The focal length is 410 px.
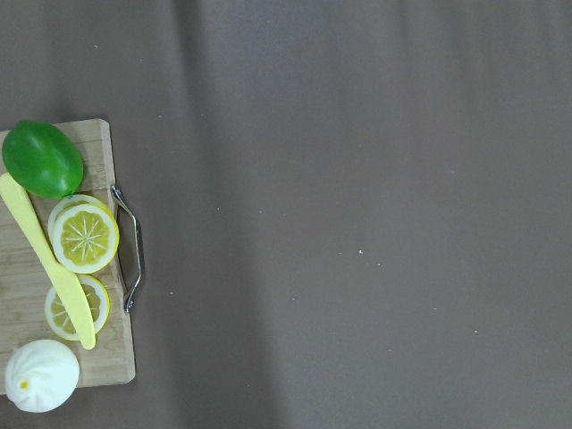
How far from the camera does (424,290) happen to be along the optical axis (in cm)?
37.0

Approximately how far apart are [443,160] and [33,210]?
36.9 centimetres

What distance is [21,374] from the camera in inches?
13.06

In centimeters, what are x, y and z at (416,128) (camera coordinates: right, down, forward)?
(11.7, -7.7, 37.4)

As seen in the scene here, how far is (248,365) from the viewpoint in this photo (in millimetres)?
376

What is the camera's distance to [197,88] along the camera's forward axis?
15.12 inches

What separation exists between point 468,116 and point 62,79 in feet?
1.244

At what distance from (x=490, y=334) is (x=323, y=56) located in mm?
292

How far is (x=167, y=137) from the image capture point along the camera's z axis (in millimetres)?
384

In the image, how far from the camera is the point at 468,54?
0.373m

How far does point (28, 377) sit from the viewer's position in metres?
0.331

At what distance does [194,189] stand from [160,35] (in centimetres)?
14.8

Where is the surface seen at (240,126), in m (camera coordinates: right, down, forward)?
(-0.043, -0.080, 0.381)

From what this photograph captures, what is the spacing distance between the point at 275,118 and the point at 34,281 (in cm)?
26.3

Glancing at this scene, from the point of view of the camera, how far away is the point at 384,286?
1.221 ft

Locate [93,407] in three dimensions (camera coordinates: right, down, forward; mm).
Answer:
(-179, 180, 382)

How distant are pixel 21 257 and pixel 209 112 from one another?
216mm

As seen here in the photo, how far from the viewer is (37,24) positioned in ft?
1.290
